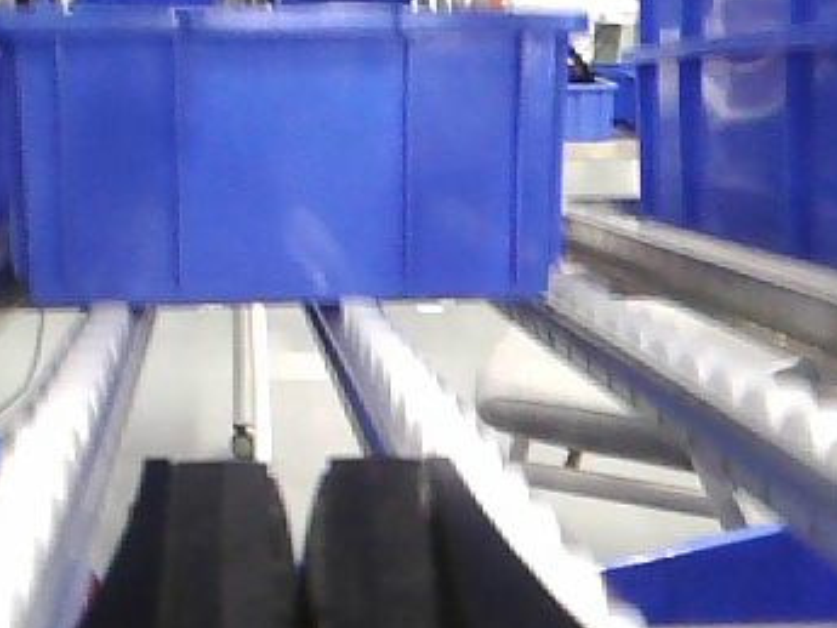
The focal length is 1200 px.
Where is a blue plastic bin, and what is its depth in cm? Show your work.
Location: (192, 141)
Edges: (17, 156), (558, 149)
Size in the image = √((558 - 17)² + (156 - 149)²) = 541 px
True size ≈ 32.2 cm
Distance from the camera = focal length × true size / size in the image = 1200 × 32.2 / 541 = 71.4 cm
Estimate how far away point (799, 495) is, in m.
0.43
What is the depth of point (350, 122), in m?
0.71
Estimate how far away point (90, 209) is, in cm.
70.4
